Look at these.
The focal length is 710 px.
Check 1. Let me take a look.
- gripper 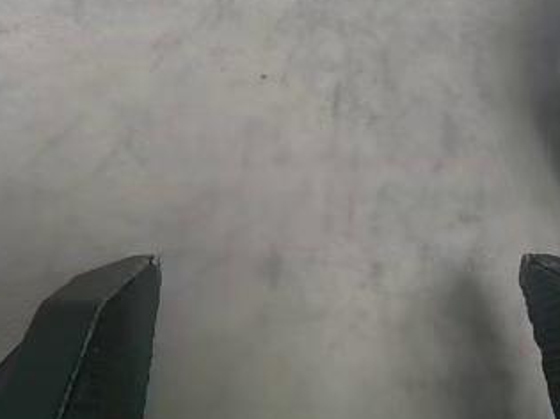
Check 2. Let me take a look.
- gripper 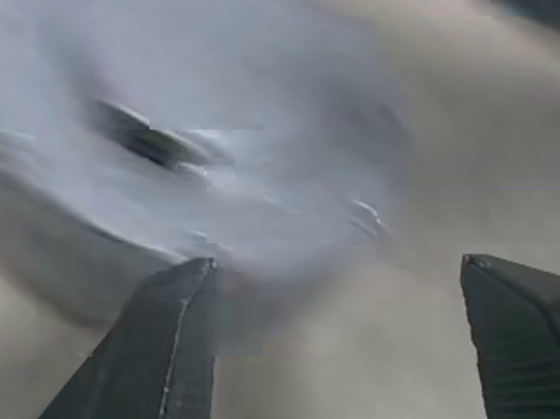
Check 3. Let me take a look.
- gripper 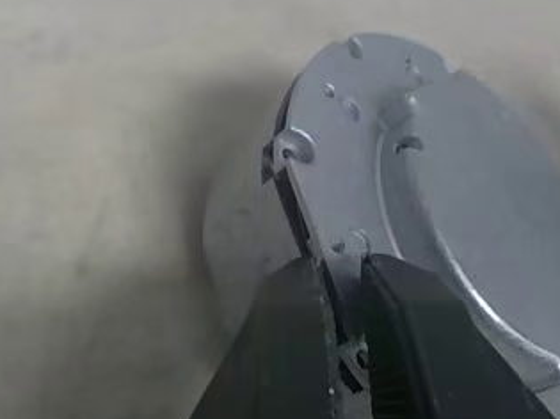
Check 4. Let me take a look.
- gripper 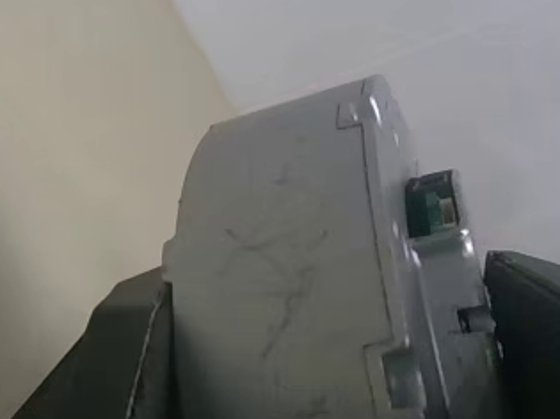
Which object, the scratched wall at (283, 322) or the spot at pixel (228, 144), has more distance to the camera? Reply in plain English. The spot at pixel (228, 144), I'd say.
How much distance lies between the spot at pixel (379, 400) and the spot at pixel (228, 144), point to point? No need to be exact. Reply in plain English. About 2 inches apart.
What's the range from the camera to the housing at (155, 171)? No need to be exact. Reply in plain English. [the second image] 5 inches, roughly.
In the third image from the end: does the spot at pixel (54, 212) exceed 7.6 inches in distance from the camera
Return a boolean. false
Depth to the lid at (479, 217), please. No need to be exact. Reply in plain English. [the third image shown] The depth is 5 inches.
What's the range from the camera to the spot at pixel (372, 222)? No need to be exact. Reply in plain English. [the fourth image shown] It's about 3 inches away.
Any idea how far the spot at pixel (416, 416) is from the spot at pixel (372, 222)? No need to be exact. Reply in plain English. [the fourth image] roughly 1 inch
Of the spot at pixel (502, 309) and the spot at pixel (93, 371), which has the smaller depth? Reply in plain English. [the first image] The spot at pixel (93, 371) is closer.
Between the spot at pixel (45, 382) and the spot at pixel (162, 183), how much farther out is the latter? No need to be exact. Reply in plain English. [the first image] 2 inches.
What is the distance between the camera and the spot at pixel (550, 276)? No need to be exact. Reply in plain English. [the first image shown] That's 4 inches.
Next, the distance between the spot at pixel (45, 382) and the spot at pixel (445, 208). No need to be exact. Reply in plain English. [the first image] Looks like 3 inches.
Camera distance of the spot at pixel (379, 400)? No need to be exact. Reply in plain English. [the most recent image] The spot at pixel (379, 400) sits about 3 inches away.
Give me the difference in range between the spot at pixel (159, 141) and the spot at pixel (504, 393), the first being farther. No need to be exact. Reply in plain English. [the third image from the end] Close to 2 inches.
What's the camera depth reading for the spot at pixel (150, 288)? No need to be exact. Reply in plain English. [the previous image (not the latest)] It's roughly 5 inches from the lens.
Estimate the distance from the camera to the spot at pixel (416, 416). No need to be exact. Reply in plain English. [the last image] Looks like 3 inches.
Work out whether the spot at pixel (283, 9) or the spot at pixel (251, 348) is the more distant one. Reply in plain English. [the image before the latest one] My answer is the spot at pixel (283, 9).
